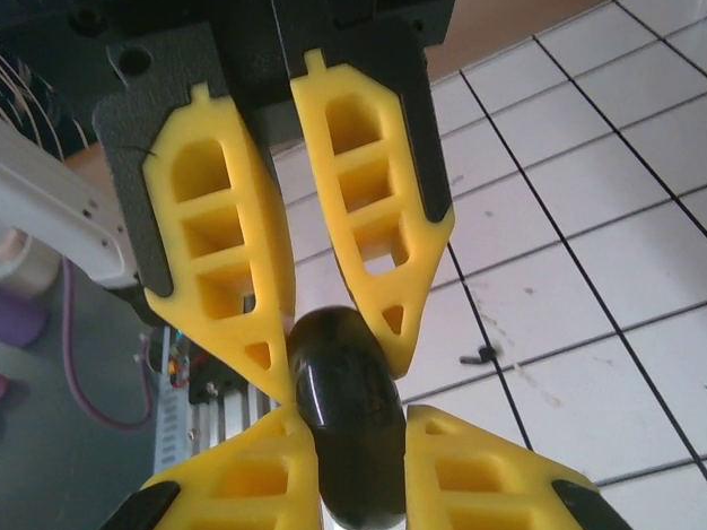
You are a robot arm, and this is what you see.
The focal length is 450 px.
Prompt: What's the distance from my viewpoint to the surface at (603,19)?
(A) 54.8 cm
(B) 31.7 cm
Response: (A) 54.8 cm

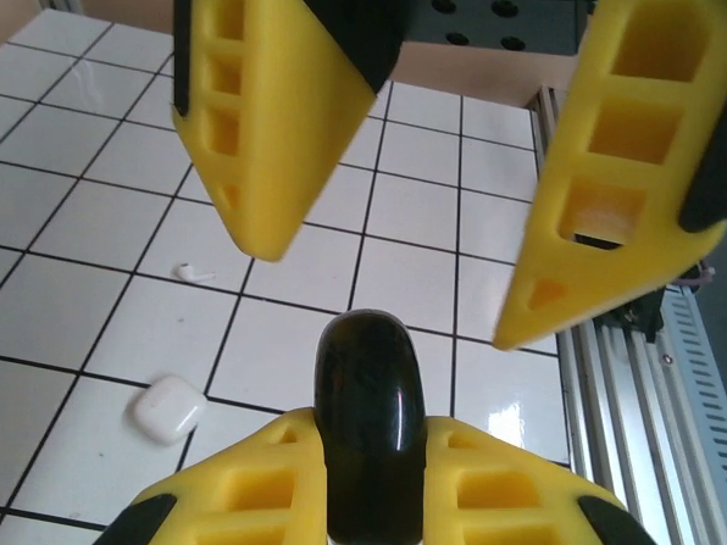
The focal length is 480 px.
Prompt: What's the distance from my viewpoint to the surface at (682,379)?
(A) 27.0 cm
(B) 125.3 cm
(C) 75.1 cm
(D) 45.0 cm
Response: (D) 45.0 cm

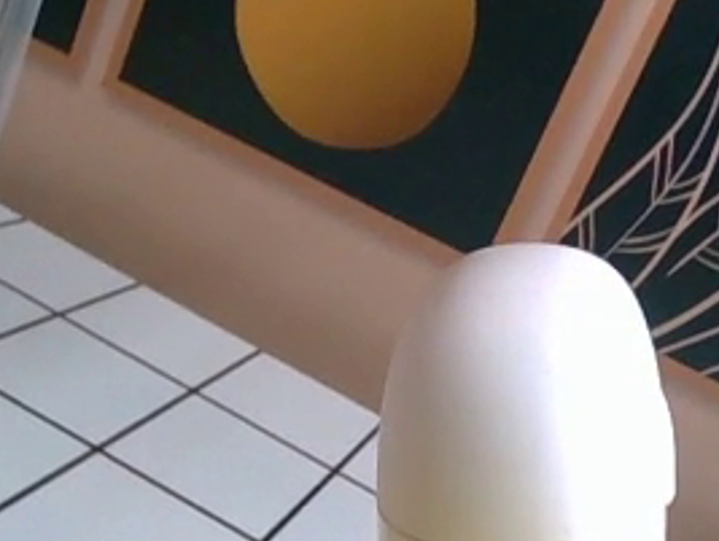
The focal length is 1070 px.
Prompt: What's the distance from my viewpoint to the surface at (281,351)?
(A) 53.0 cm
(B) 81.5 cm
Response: (B) 81.5 cm

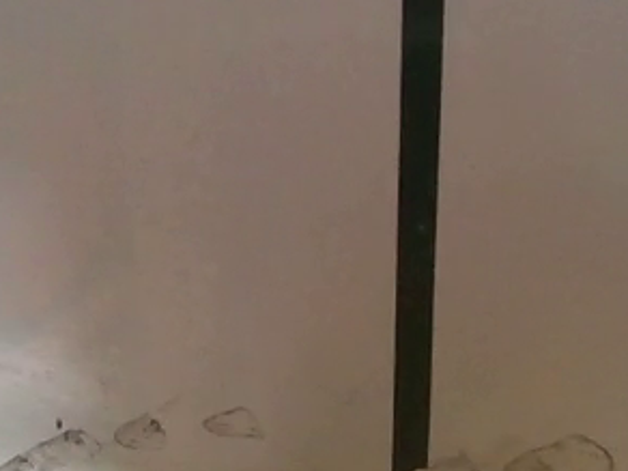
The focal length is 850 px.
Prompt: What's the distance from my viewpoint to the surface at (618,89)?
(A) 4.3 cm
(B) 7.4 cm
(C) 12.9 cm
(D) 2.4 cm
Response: (B) 7.4 cm

